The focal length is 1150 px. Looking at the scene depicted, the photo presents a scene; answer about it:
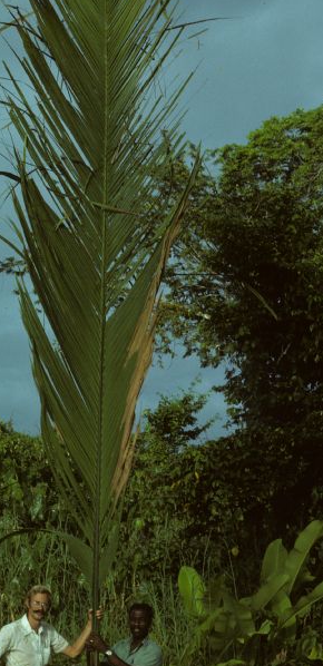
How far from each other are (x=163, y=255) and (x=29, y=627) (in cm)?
252

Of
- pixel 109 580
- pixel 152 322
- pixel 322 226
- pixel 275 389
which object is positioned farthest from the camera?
pixel 322 226

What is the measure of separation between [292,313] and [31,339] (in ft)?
19.0

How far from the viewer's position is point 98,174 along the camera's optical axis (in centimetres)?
665

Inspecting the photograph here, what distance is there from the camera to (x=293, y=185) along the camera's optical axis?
19.7 meters

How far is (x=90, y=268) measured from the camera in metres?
6.60

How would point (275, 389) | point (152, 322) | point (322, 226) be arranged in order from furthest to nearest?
point (322, 226) > point (275, 389) > point (152, 322)

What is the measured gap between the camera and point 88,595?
10.6m

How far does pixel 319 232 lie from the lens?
1842 cm

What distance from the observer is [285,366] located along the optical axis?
12.4 meters

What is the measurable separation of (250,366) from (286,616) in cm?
443

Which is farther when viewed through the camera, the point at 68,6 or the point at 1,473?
the point at 1,473

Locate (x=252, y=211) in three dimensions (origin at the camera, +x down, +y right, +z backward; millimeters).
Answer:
(-1388, 1033, -13130)

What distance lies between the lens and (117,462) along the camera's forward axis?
21.6 feet

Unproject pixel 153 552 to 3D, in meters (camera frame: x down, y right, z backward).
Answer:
(2.14, -0.08, -11.17)

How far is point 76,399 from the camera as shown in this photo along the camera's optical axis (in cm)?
655

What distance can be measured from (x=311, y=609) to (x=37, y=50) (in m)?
5.04

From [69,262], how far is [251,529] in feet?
19.4

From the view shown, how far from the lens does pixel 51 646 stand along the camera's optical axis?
7.27 metres

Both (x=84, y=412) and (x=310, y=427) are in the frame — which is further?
(x=310, y=427)

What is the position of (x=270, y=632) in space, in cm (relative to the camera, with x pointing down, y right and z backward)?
(227, 83, -874)

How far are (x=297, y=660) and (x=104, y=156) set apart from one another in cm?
429

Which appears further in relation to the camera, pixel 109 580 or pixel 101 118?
pixel 109 580
